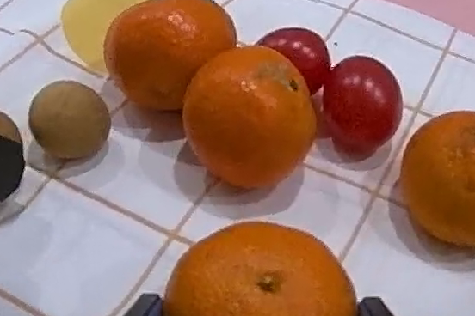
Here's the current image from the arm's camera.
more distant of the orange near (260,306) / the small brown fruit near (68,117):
small brown fruit
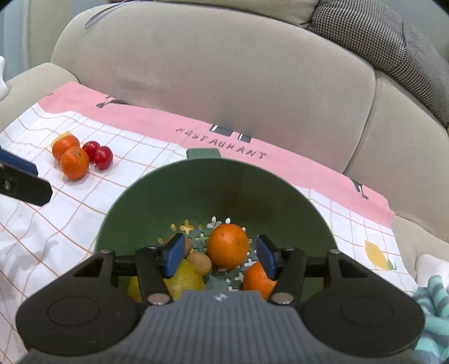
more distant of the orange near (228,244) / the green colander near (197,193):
green colander
